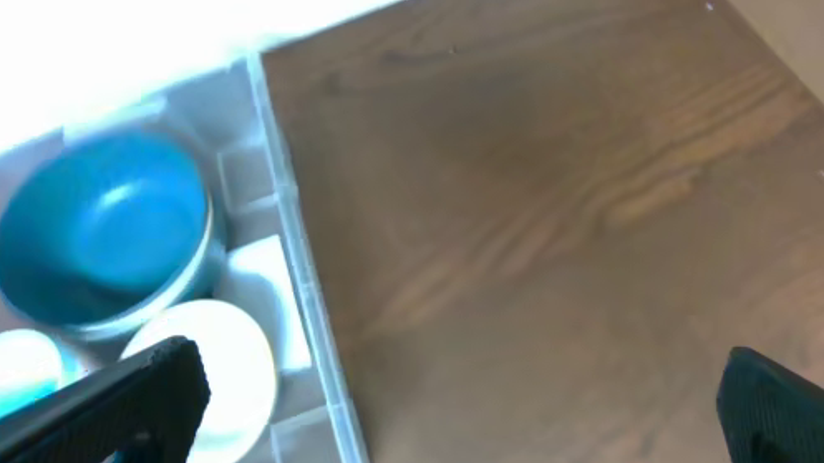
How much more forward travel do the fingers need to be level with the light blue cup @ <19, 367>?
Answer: 8.4 in
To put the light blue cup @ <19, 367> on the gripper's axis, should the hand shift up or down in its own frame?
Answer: down
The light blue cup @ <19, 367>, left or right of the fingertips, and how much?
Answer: 12.0 in left
